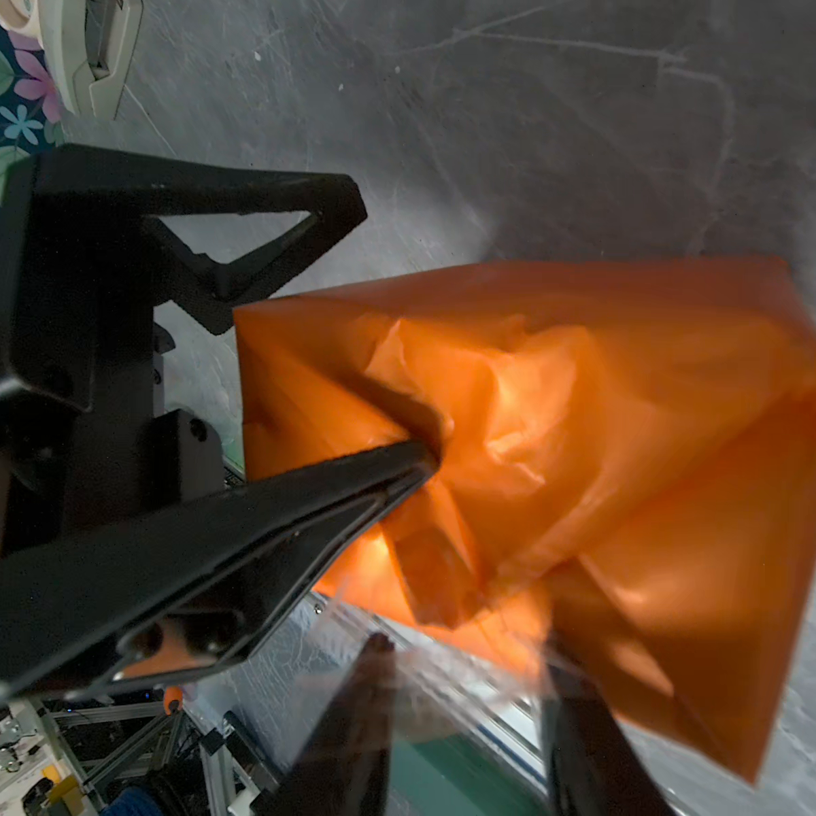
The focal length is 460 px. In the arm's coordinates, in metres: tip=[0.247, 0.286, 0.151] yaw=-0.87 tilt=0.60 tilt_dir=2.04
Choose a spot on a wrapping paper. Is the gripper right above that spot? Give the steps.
Wrapping paper: at (544, 542)
Going straight down, the gripper lands at: (477, 631)
Gap right in the image ≈ 0.013 m
Gap up in the image ≈ 0.027 m
Image right, in the arm's axes = (cos(yaw), sin(yaw)) = (cos(-0.87), sin(-0.87)) = (0.645, -0.764)
Image up, in the arm's axes = (-sin(yaw), cos(yaw)) = (0.764, 0.645)
Move = gap right × image right + gap up × image up = 0.013 × (0.645, -0.764) + 0.027 × (0.764, 0.645) = (0.029, 0.007) m
Goal = tip + move = (0.247, 0.286) + (0.029, 0.007) = (0.276, 0.293) m
Distance to move = √(0.029² + 0.007²) = 0.030 m
Lined up (within 0.02 m)? 0.030 ≥ 0.02, so no
